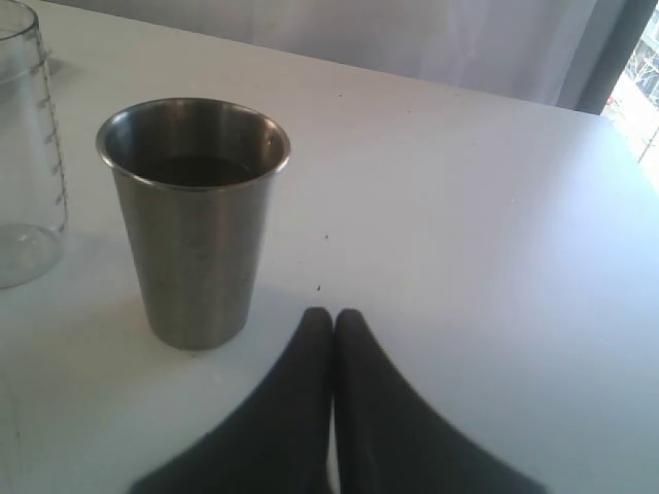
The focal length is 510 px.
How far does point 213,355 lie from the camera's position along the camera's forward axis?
29.3 cm

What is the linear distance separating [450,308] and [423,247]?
66mm

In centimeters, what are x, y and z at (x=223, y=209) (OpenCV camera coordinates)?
(-4.6, -0.7, 22.3)

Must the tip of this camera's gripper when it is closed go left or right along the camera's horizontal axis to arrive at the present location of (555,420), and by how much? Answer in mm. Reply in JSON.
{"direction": "right", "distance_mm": 127}

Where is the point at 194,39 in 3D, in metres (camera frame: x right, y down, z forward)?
(-0.187, -0.258, 0.713)

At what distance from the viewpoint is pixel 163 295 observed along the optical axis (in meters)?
0.267

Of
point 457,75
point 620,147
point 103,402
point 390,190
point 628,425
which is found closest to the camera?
point 103,402

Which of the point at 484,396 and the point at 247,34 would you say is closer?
the point at 484,396

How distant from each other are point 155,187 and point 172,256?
0.146 ft

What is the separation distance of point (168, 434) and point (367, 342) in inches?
7.61

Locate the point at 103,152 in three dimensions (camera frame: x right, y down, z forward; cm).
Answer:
(-9.8, -3.1, 22.4)

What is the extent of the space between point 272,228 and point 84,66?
0.356 m

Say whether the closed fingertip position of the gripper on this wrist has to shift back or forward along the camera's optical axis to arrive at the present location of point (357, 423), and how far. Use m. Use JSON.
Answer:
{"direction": "back", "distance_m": 0.048}

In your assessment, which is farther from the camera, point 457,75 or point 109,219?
point 457,75

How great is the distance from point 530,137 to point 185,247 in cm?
49.6

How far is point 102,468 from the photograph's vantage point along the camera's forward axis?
0.234 meters

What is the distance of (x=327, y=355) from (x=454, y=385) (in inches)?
9.11

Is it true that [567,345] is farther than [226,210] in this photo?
Yes

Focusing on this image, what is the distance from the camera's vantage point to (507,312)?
358 millimetres

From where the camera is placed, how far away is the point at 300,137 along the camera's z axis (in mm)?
524

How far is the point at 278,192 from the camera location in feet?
1.434

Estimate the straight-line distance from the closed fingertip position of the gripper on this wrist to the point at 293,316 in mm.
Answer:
208

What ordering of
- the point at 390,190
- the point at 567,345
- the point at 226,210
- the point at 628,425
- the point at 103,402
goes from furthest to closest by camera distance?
the point at 390,190 > the point at 567,345 > the point at 628,425 > the point at 103,402 > the point at 226,210

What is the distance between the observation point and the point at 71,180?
1.341 ft

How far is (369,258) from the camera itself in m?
0.383

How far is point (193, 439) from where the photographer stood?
25.1 centimetres

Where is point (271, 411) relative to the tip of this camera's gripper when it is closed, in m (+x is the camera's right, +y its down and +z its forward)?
(-0.010, -0.006, -0.046)
